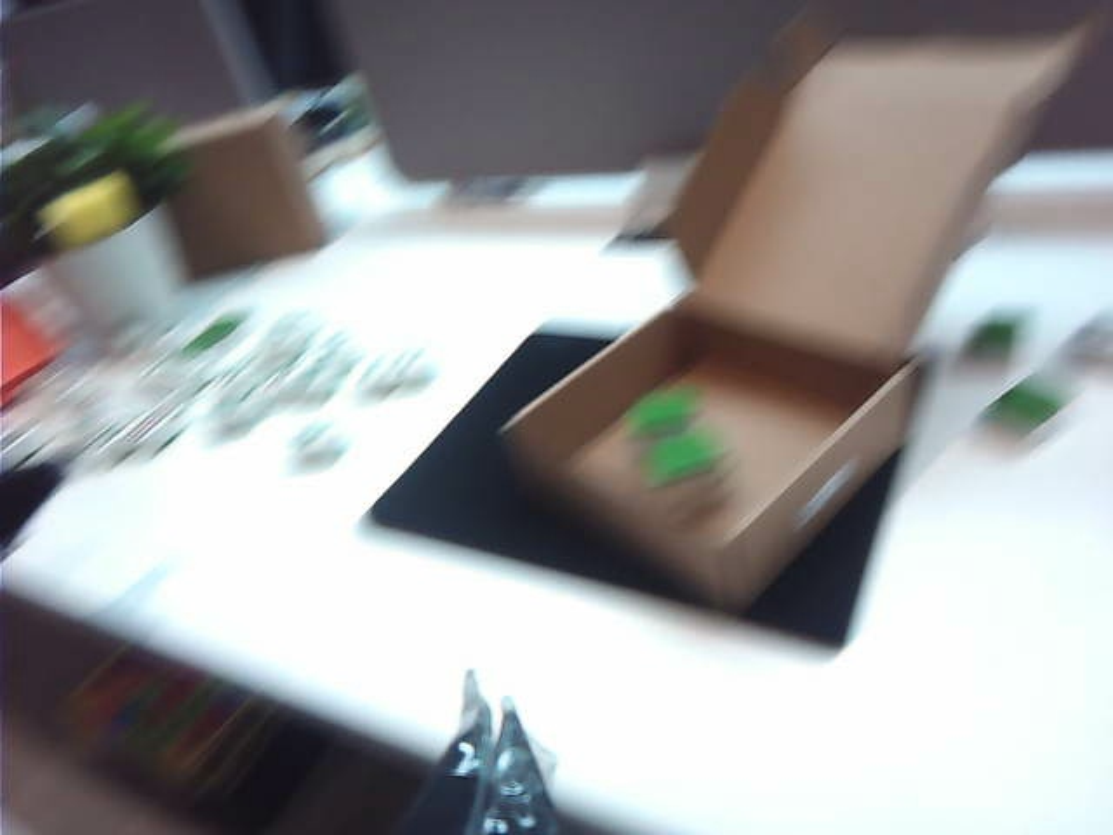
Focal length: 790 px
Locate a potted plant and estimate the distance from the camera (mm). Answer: (106, 207), 910 mm
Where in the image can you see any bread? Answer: not in this picture
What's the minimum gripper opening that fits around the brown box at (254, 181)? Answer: 184 mm
